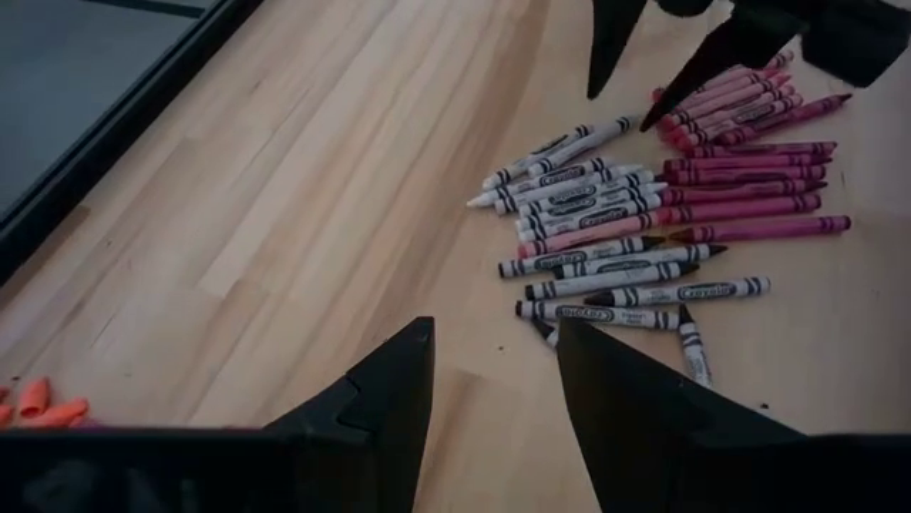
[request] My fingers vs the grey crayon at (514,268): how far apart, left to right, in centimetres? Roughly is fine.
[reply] right 2
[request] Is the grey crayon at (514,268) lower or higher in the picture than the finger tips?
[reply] higher
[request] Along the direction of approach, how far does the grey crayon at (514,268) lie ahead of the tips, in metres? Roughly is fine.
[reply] 0.14
